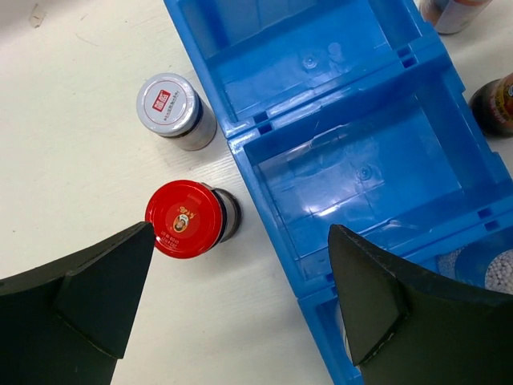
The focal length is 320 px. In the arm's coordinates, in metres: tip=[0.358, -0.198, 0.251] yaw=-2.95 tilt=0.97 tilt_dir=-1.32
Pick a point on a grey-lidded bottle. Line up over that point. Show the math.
Grey-lidded bottle: at (168, 106)
Going straight down, the gripper lands at: (263, 225)
Error right in the image ≈ -0.089 m
Error up in the image ≈ 0.117 m
Image right, in the arm's axes = (cos(yaw), sin(yaw)) = (cos(-2.95), sin(-2.95)) = (-0.982, -0.190)
Image up, in the arm's axes = (-sin(yaw), cos(yaw)) = (0.190, -0.982)
Move = error right × image right + error up × image up = -0.089 × (-0.982, -0.190) + 0.117 × (0.190, -0.982) = (0.110, -0.098) m
Target = tip + move = (0.358, -0.198) + (0.110, -0.098) = (0.468, -0.296) m
Distance to move = √(0.110² + (-0.098)²) = 0.147 m
Lined up before the move (within 0.02 m)? 0.147 ≥ 0.02, so no
